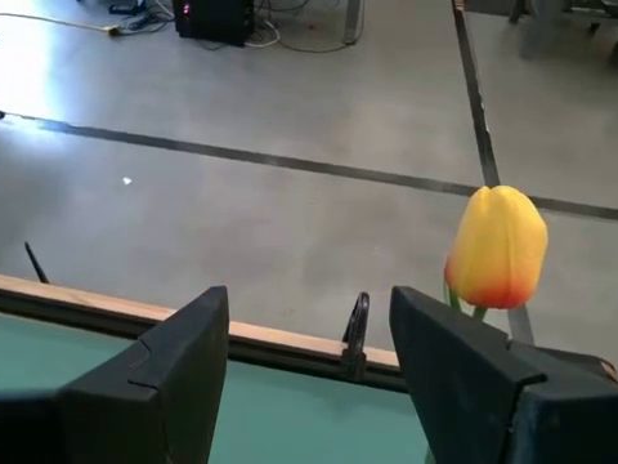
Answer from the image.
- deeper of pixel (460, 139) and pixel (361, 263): pixel (460, 139)
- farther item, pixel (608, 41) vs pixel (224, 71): pixel (608, 41)
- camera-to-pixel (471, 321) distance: 0.09 m
